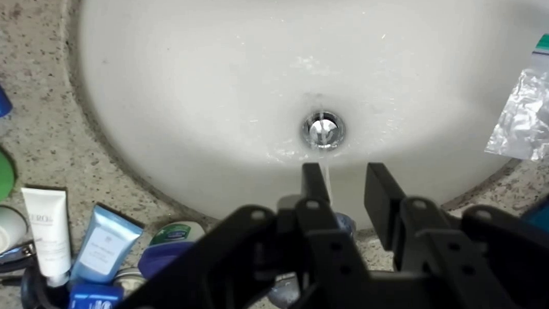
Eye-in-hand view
> Could you check if the point at 294,175 is closer to the camera than 70 cm? Format: JSON
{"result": true}
> Which of these is closer to the viewer: the point at 486,186 or the point at 43,291? Format: JSON
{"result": "point at 486,186"}
> How far is the point at 406,148 from me, looking through this camera (centimetres)? Format: JSON
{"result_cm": 39.6}
